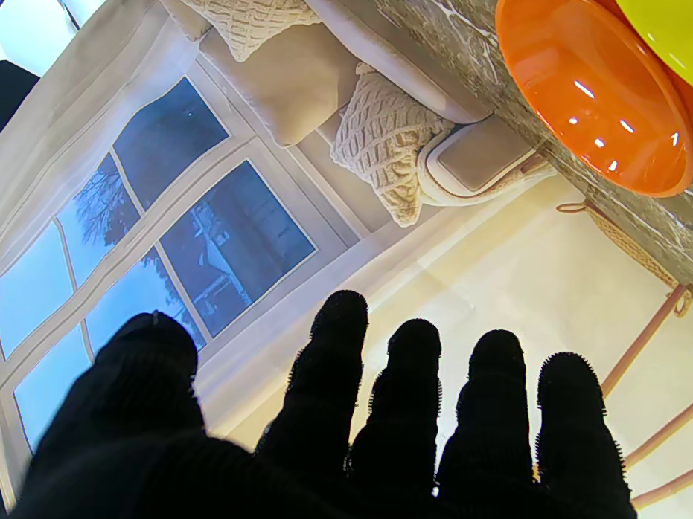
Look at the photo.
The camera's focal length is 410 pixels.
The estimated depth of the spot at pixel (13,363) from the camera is 76.7 cm.
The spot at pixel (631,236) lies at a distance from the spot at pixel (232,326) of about 52.5 cm.
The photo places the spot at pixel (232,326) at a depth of 58.5 cm.
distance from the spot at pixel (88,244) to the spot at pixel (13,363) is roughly 26.4 cm
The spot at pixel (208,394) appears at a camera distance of 56.4 cm.
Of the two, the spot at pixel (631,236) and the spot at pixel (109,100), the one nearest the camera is the spot at pixel (631,236).
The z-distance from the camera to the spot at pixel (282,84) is 71.4 cm.
